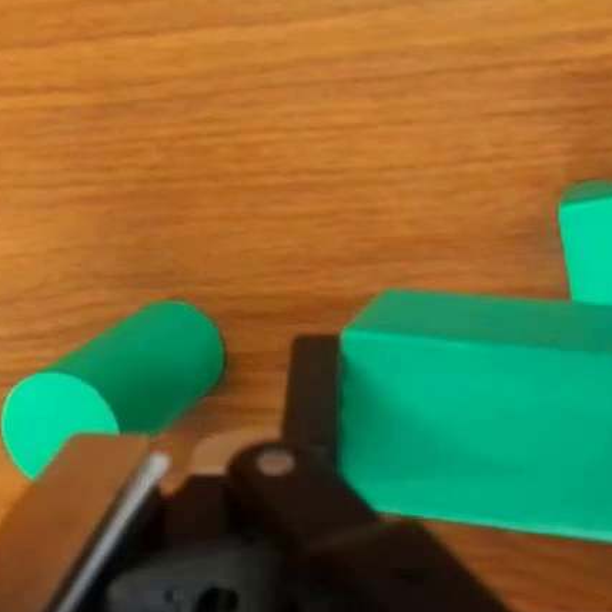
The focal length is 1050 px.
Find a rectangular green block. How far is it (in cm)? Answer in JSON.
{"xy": [545, 415], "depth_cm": 16.5}
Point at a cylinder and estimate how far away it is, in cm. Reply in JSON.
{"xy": [127, 383], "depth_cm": 24.9}
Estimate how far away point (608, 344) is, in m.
0.167
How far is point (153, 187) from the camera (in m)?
0.299
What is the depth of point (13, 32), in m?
0.298
